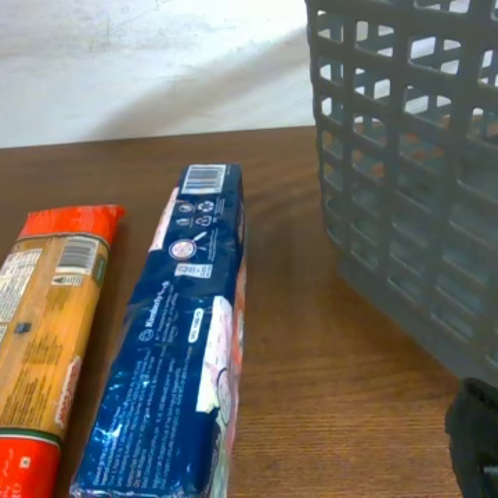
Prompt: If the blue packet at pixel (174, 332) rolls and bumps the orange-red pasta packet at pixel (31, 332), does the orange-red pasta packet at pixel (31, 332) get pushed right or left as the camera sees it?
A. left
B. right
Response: A

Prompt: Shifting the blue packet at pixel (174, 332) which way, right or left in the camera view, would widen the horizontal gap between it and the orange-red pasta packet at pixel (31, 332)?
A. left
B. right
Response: B

